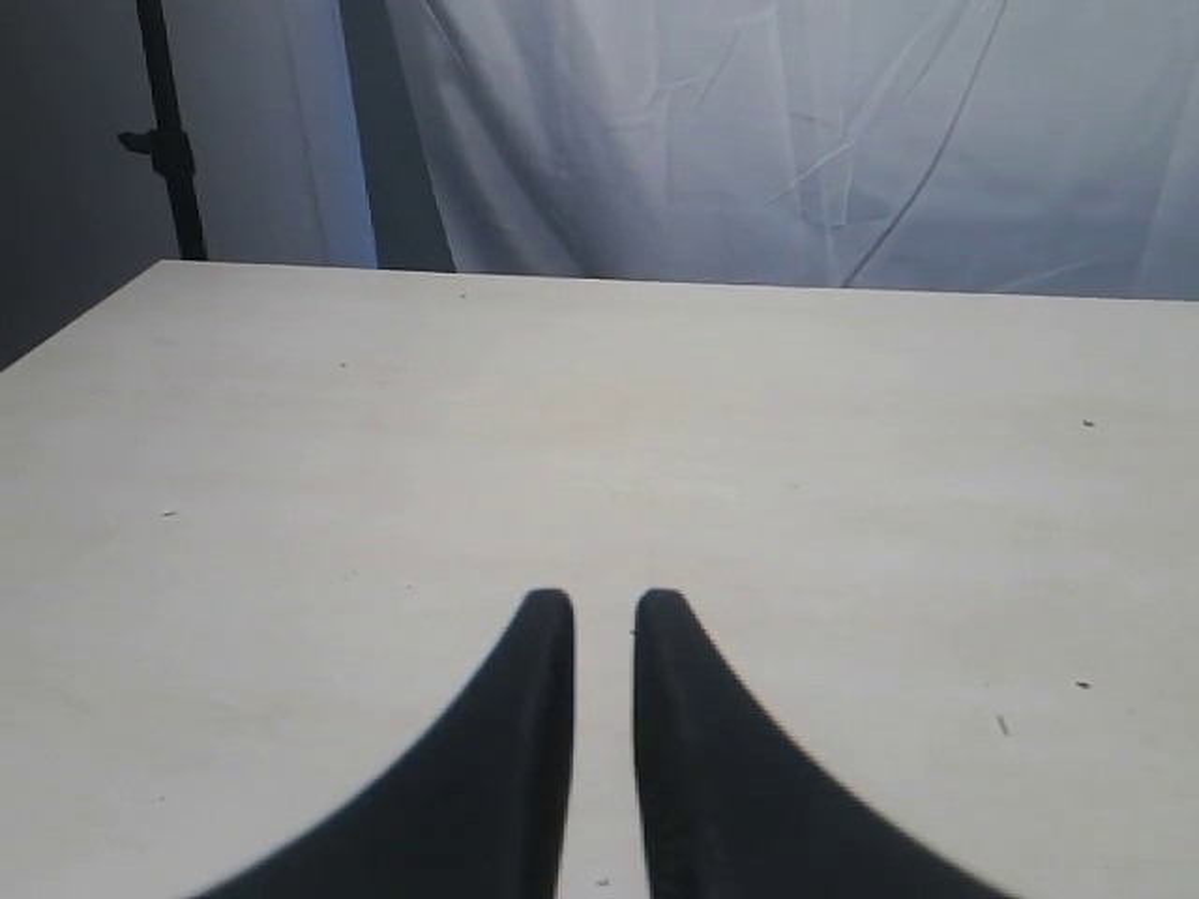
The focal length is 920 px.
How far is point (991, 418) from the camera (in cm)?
52.0
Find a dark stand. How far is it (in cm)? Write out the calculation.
Pixel: (169, 130)
Edge pixels: (121, 140), (181, 128)
Size in the image = sqrt((181 - 121)^2 + (140 - 128)^2) = 61 px
Actual size: about 4.6 cm
Distance = focal length * actual size / size in the image = 920 * 4.6 / 61 = 69.4 cm
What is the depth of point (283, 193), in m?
1.034
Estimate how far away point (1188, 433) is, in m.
0.504
